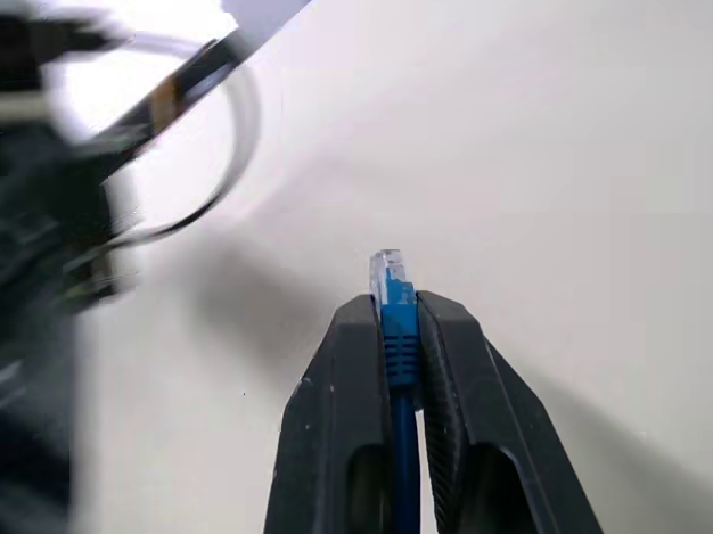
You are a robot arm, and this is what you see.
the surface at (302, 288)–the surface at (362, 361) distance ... 18.6cm
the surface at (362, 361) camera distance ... 6.9cm
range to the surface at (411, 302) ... 9.0cm
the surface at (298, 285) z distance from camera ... 25.5cm
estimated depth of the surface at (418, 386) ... 8.1cm
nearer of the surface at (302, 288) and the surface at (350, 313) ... the surface at (350, 313)
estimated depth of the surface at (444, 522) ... 6.9cm
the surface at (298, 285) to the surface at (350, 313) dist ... 17.4cm
